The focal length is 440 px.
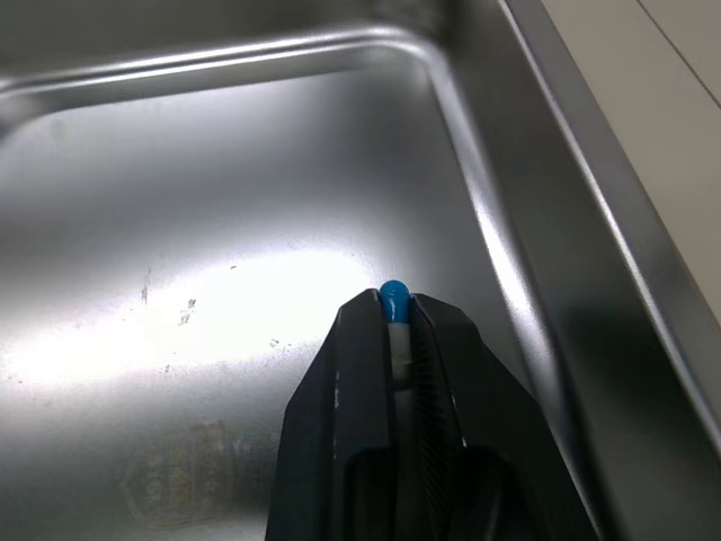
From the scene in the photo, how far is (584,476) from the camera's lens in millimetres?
89

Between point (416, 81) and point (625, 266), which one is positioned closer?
point (625, 266)

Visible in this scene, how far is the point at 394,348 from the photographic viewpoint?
9.4 centimetres

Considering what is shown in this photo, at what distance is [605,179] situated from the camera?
87 millimetres

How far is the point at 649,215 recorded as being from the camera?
0.08 m

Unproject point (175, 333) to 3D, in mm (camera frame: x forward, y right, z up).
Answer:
(110, -46, -15)

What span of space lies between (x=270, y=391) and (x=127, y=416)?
33 mm

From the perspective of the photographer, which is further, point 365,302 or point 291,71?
point 291,71

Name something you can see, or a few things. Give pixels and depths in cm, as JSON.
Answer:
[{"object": "blue-white capsule", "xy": [392, 296], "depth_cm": 9.9}]

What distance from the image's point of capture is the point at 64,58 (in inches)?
5.68

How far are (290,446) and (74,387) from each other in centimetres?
7.3

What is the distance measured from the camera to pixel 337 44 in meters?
0.15

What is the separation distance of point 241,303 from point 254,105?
0.07 meters

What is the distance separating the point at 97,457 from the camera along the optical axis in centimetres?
9.8

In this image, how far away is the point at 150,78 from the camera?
148 mm

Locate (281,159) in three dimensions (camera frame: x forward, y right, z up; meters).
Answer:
(0.133, -0.024, 0.034)

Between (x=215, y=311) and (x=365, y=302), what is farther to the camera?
(x=215, y=311)

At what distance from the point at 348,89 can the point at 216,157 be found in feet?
0.16
